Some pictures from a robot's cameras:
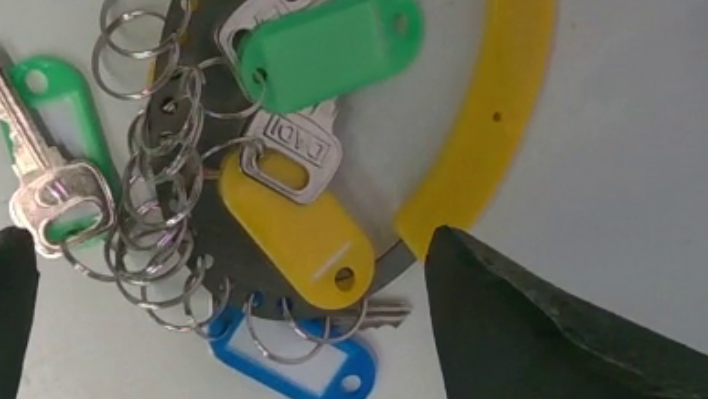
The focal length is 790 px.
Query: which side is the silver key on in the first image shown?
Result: left
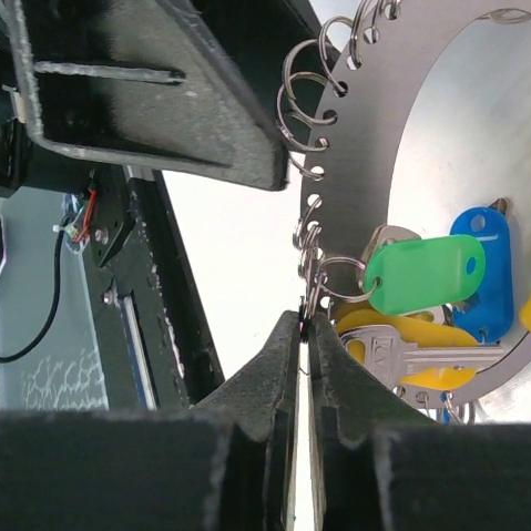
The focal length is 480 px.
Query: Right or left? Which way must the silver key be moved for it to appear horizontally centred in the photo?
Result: left
